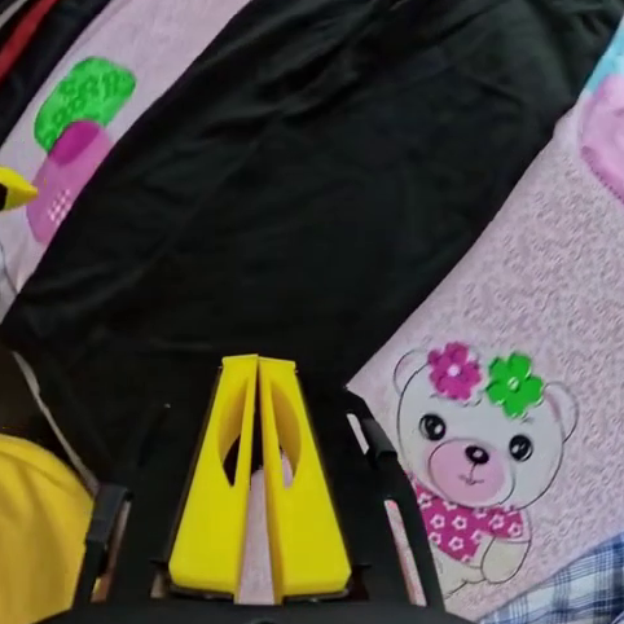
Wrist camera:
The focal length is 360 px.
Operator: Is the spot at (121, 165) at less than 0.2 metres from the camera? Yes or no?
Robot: No
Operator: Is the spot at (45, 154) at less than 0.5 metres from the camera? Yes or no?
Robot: Yes
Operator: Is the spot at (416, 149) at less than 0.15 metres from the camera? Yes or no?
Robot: No
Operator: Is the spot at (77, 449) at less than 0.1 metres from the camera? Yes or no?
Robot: No
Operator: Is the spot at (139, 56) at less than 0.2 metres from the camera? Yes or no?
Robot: No
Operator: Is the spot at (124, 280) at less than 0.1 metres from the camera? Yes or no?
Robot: No
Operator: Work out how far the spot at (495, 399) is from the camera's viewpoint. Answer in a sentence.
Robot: The spot at (495, 399) has a depth from the camera of 0.19 metres.
